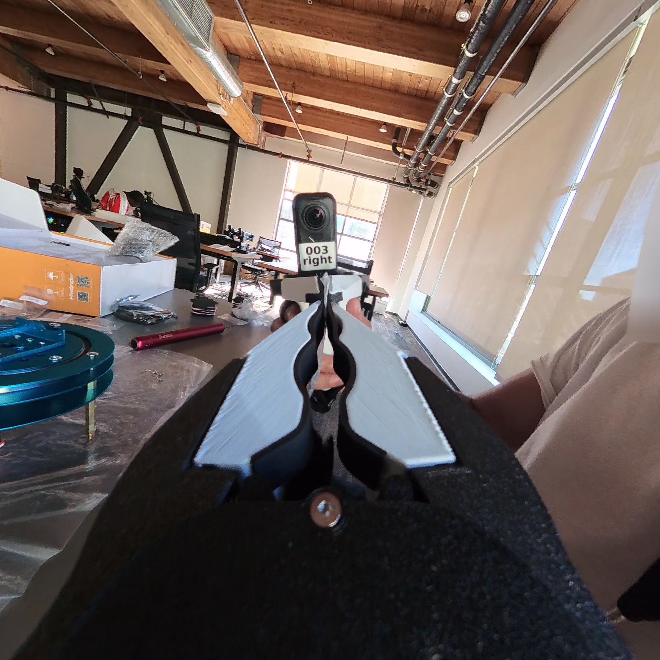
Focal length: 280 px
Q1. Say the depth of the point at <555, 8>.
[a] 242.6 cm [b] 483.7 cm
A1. [a] 242.6 cm

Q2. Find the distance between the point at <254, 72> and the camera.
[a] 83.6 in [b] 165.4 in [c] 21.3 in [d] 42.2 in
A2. [b] 165.4 in

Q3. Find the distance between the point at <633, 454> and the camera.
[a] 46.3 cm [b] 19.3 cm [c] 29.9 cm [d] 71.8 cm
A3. [b] 19.3 cm

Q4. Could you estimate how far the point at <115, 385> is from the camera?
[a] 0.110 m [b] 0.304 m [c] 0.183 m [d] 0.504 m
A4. [b] 0.304 m

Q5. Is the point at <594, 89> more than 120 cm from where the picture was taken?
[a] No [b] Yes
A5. [b] Yes

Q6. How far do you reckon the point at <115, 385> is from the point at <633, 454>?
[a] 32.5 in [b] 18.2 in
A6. [b] 18.2 in

